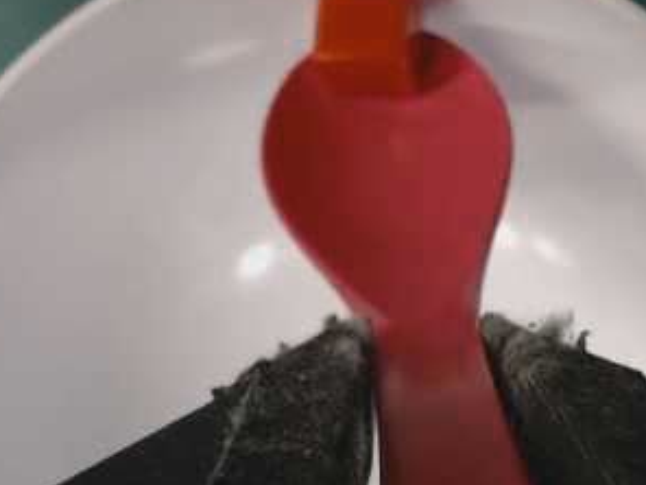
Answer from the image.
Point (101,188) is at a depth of 0.26m.
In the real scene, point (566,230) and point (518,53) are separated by 0.04m, point to point.
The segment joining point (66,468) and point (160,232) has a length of 0.05m.
